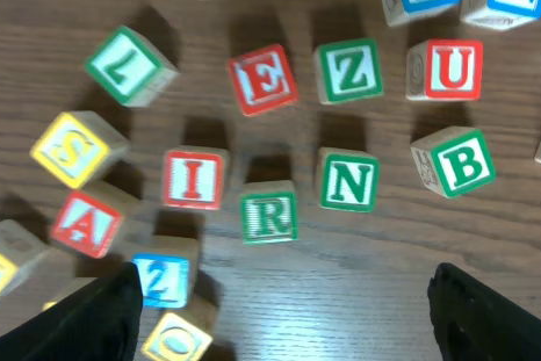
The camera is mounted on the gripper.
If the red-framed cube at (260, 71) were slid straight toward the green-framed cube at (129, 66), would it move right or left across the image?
Left
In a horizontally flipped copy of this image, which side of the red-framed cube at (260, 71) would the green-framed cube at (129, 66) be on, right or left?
Right
